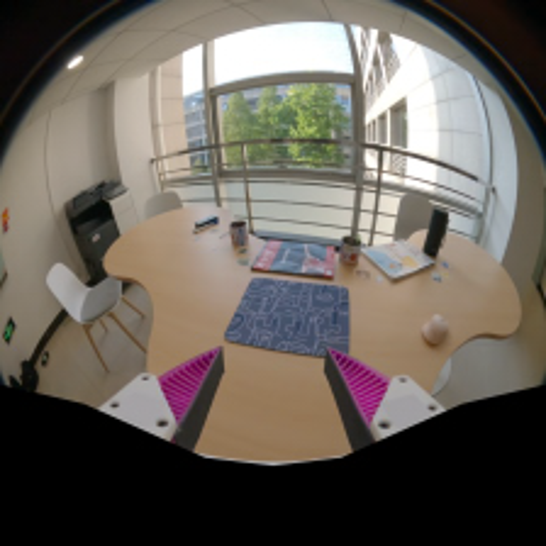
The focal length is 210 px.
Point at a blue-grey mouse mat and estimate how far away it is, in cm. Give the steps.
Pixel: (288, 315)
Edge pixels: (234, 312), (346, 323)
Size in pixels = sqrt((346 - 234)^2 + (323 - 312)^2) = 113 px
Physical size ≈ 29.8 cm
Distance = focal length * physical size / size in pixels = 210 * 29.8 / 113 = 55.4 cm
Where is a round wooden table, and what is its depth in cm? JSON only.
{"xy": [171, 288], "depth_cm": 67.0}
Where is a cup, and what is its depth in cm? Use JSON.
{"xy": [240, 237], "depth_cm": 85.0}
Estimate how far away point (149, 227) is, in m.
1.166
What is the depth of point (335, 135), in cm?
159.3
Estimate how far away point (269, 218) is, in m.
2.245
